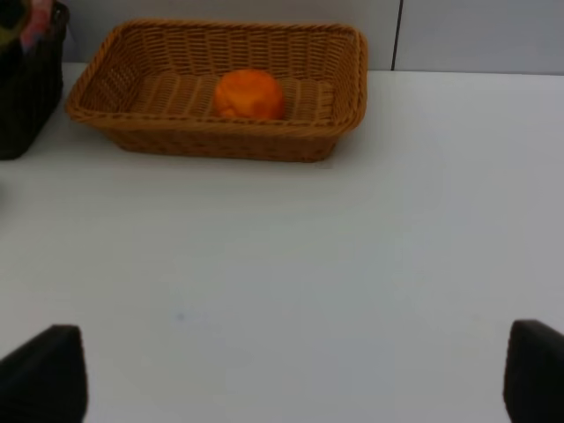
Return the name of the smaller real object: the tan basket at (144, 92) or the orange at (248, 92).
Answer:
the orange
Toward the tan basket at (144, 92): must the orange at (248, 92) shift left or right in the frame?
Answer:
left
